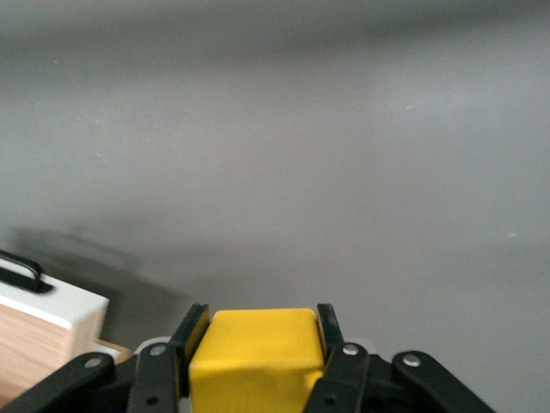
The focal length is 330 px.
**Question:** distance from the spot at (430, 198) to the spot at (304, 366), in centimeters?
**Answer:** The distance is about 47.1 centimeters.

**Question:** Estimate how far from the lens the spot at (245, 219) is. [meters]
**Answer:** 0.560 meters or so.

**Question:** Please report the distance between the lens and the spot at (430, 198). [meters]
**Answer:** I'd say 0.519 meters.

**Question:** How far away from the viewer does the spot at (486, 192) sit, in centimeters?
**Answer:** Looks like 50.8 centimeters.

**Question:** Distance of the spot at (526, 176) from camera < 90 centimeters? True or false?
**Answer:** true

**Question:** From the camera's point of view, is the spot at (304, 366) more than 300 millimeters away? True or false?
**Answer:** false

